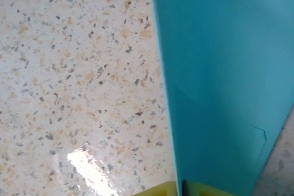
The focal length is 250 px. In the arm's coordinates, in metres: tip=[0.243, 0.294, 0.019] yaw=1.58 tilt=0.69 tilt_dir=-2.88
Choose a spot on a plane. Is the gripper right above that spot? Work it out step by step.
Plane: at (247, 63)
Spot straight below the gripper: (188, 189)
Offset right in the image ≈ 0.027 m
Offset up in the image ≈ 0.053 m
Image right, in the arm's axes = (cos(yaw), sin(yaw)) = (cos(1.58), sin(1.58)) = (-0.009, 1.000)
Image up, in the arm's axes = (-sin(yaw), cos(yaw)) = (-1.000, -0.009)
Move = offset right * image right + offset up * image up = 0.027 * (-0.009, 1.000) + 0.053 * (-1.000, -0.009) = (-0.053, 0.027) m
Target = tip + move = (0.243, 0.294) + (-0.053, 0.027) = (0.190, 0.321) m
Length of the move = sqrt((-0.053)^2 + 0.027^2) = 0.059 m
Lined up (within 0.02 m)? 0.059 >= 0.02, so no
